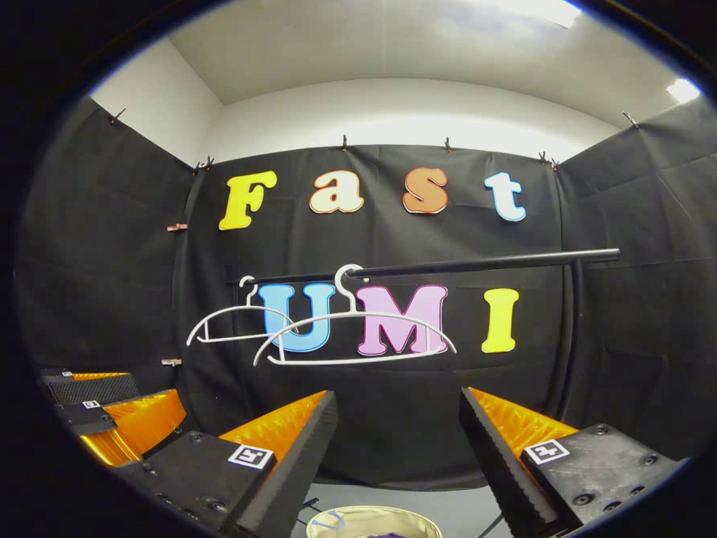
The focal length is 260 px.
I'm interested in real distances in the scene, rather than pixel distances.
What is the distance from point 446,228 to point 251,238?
0.829m

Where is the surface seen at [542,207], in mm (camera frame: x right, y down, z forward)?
(882, -356, 984)

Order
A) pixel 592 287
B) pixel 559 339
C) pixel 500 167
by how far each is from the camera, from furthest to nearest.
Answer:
1. pixel 500 167
2. pixel 559 339
3. pixel 592 287

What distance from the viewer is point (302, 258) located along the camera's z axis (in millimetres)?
1021

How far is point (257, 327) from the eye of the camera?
0.964 meters

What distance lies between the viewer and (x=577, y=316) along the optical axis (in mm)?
208

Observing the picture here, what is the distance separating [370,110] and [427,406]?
174.3 cm

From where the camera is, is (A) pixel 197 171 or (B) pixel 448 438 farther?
(A) pixel 197 171

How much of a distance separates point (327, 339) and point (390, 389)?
34.1cm

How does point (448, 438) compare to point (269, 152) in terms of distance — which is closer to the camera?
point (448, 438)

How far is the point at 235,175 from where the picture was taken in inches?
43.05

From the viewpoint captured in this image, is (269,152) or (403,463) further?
(269,152)

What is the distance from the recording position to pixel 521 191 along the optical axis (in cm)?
100.5

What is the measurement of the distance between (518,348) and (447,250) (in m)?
0.581

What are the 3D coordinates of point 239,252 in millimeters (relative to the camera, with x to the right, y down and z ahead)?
(-518, -83, 1026)

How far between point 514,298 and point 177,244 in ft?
5.128

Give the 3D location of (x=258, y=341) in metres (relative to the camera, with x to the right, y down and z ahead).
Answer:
(-0.419, 0.330, 0.963)

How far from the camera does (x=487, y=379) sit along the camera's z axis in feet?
2.895

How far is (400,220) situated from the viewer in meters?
1.020

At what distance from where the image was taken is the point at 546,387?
0.847 m

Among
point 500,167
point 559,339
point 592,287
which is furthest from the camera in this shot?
point 500,167

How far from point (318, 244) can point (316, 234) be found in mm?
47

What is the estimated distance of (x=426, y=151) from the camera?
108.1cm
